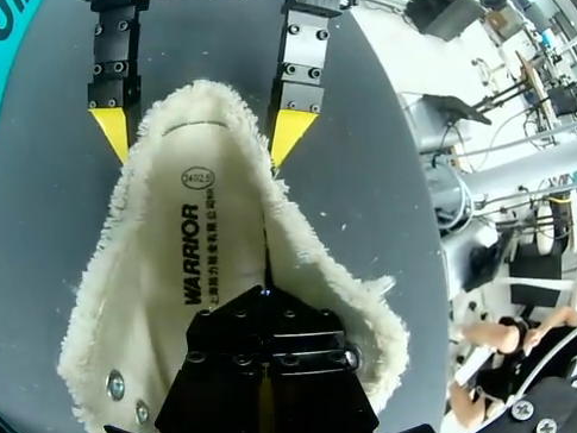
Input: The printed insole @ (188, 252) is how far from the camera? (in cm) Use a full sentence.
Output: Along the camera's viewing axis, the printed insole @ (188, 252) is 12.3 centimetres out.
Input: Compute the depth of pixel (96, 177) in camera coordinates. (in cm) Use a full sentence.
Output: Relative to the camera, pixel (96, 177) sits at a depth of 12.5 centimetres.
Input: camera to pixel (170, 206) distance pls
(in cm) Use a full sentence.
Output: Relative to the camera, pixel (170, 206) sits at a depth of 12.2 centimetres.
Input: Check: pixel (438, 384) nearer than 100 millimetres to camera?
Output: No.
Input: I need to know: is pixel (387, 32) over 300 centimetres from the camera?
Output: No.
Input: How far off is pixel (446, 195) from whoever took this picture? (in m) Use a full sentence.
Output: The depth of pixel (446, 195) is 0.855 metres.
